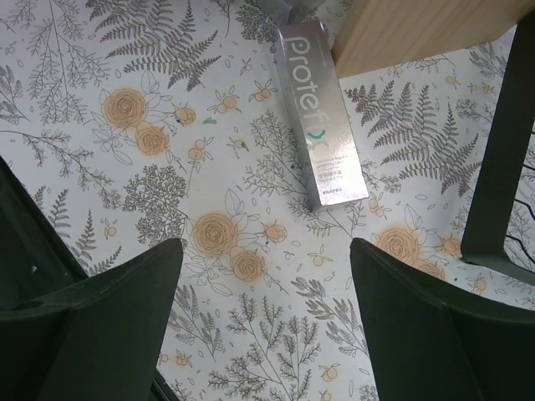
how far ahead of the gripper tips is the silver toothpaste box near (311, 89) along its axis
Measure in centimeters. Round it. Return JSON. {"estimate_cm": 18}
